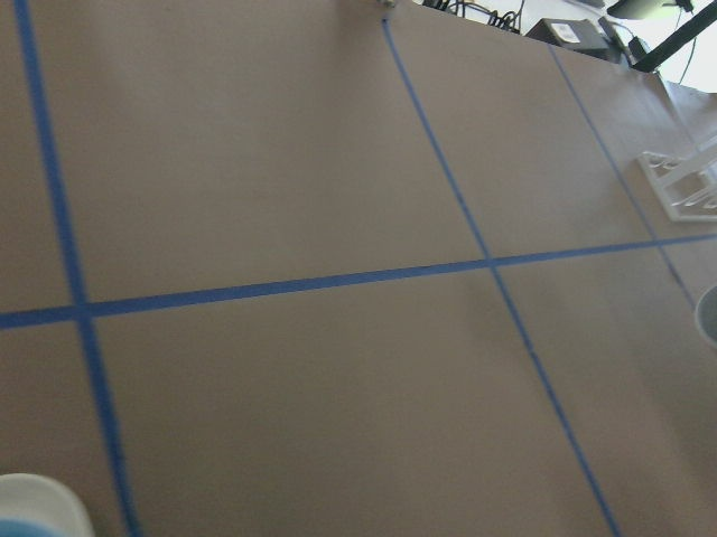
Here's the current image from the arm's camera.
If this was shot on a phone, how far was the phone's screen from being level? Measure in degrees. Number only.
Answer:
37
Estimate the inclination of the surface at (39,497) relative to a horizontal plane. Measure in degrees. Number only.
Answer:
3
